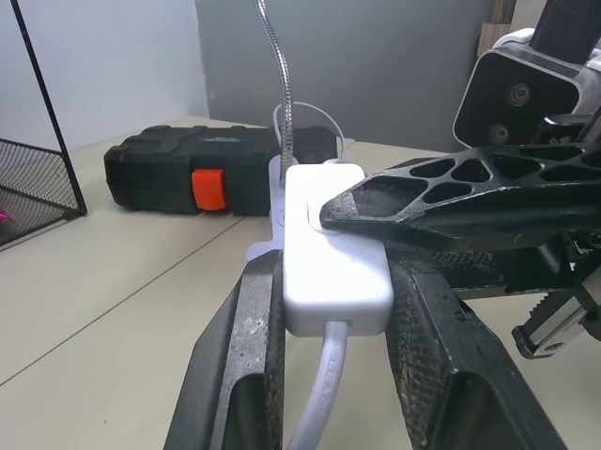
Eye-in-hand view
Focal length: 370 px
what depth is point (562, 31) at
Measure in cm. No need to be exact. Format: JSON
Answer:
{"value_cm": 12}
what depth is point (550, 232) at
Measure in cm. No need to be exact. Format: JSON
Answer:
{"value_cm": 8}
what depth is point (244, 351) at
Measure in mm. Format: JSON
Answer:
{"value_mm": 62}
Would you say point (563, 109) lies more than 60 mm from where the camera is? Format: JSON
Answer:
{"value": true}
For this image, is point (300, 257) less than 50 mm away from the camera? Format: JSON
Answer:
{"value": false}
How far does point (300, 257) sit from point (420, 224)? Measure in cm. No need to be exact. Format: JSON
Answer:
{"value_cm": 3}
